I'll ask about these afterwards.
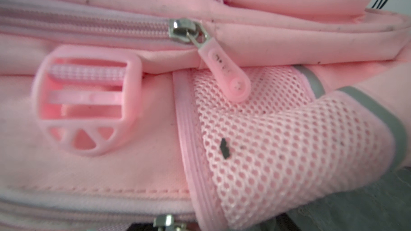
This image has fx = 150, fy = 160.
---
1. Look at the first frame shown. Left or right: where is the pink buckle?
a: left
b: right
a
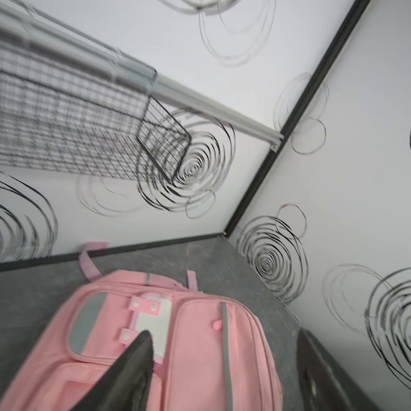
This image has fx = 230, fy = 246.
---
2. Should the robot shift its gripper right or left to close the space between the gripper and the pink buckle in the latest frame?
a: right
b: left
b
